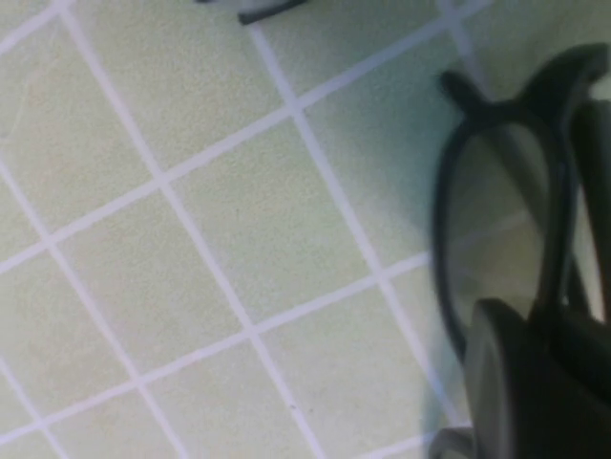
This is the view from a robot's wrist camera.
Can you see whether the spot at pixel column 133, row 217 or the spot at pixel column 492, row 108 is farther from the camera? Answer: The spot at pixel column 133, row 217
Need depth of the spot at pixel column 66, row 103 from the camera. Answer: 6.0 inches
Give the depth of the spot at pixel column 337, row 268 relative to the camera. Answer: 6.0 inches
